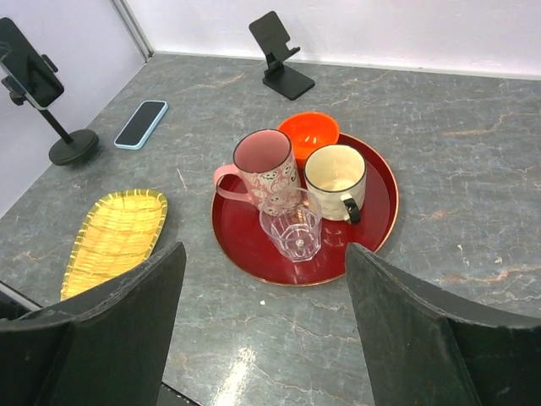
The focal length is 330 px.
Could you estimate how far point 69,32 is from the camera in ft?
2.71

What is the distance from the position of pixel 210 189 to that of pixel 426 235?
0.38m

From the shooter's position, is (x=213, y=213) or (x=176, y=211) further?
(x=176, y=211)

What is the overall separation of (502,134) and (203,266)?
1.777 ft

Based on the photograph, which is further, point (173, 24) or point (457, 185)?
point (173, 24)

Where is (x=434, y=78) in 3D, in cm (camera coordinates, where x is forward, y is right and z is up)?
(65.5, 33.2, 25.1)

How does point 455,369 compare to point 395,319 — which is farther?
point 395,319

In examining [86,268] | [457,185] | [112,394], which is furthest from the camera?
[86,268]

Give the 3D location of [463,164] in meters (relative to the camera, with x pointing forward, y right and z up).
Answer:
(0.530, 0.315, 0.063)

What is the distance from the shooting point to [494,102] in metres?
0.59

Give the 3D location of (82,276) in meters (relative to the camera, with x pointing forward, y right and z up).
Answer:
(0.547, -0.311, -0.121)

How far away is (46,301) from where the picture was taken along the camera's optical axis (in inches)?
22.37

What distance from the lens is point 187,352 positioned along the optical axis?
0.46 metres

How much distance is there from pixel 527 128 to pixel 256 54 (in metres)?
0.61

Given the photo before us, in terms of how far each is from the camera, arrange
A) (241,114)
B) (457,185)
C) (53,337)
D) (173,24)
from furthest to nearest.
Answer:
(173,24), (241,114), (457,185), (53,337)

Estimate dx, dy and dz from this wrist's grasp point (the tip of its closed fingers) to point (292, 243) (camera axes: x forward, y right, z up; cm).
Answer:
(34.2, 3.7, -3.8)

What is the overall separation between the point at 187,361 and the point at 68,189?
1.600 feet

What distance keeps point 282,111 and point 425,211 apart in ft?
1.17

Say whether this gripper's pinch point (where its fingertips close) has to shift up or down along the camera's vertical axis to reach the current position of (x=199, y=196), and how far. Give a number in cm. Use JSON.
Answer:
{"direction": "up", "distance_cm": 3.4}

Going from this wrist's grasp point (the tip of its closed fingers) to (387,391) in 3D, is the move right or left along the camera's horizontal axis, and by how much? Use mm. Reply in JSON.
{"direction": "right", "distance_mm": 37}

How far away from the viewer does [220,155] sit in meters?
0.67

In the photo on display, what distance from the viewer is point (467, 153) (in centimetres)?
54.0

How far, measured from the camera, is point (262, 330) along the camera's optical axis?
0.46 metres

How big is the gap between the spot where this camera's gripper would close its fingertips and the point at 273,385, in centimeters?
33.7

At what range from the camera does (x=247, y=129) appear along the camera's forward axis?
0.69m

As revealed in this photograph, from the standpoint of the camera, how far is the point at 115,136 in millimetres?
788

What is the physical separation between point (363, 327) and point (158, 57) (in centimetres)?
102.6
